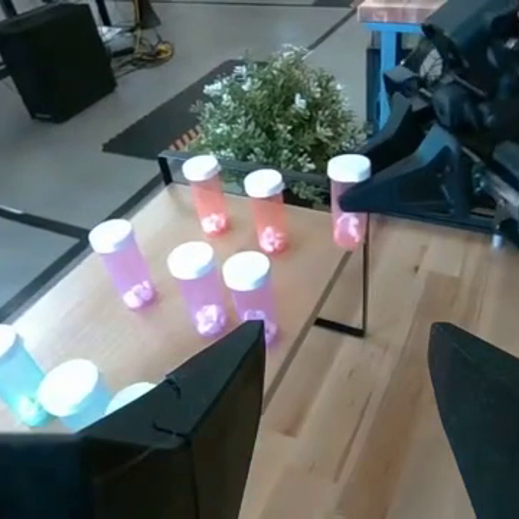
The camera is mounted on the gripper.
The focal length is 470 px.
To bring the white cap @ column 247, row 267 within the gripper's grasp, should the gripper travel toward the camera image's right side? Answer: No.
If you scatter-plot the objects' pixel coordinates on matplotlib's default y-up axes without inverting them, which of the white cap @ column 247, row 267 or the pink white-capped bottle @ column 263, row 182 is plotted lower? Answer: The pink white-capped bottle.
